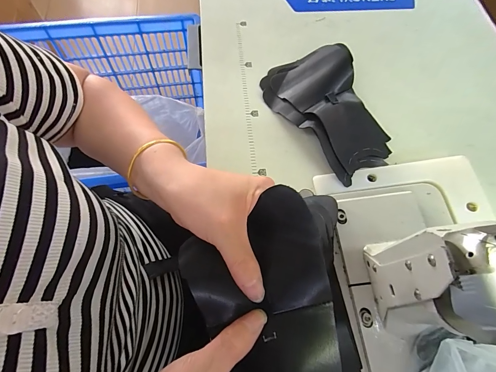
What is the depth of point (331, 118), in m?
0.380
